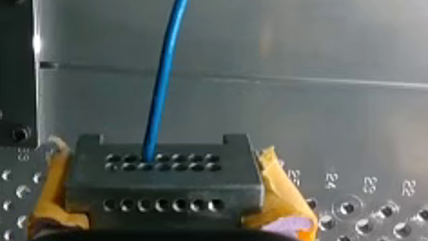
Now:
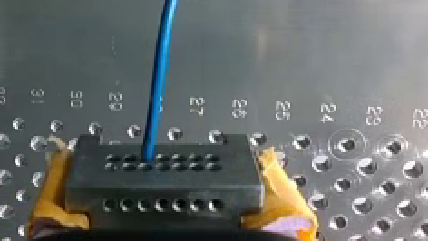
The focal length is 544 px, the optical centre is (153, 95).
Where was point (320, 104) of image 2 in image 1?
[325, 173]
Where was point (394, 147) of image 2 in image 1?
[387, 211]
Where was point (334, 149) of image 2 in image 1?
[337, 211]
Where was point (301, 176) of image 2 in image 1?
hidden
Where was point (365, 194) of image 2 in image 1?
out of view
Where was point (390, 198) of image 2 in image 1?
out of view
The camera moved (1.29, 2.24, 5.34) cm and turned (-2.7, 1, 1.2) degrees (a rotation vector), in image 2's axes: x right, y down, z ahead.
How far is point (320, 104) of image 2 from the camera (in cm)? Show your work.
Same point in image 1: (325, 173)
Lens distortion: small
Corrected for the turn = (325, 173) rotated by (2.7, -1, -1.2) degrees = (315, 143)
Disparity in y = 143 - 104 = 39 px
Pixels from centre = 143 - 95 = 48 px
Depth = (focal length × move down - pixels from centre × move ahead) / disparity = (544 × 2.24 - 48 × 5.34) / 39 = (1218.56 - 256.32) / 39 = 962.24 / 39 = 24.7 cm
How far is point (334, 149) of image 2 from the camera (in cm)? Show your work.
Same point in image 1: (337, 211)
Lens distortion: small
Corrected for the turn = (337, 211) rotated by (2.7, -1, -1.2) degrees = (327, 180)
Disparity in y = 180 - 149 = 31 px
Pixels from centre = 180 - 95 = 85 px
Depth = (focal length × move down - pixels from centre × move ahead) / disparity = (544 × 2.24 - 85 × 5.34) / 31 = (1218.56 - 453.9) / 31 = 764.66 / 31 = 24.7 cm
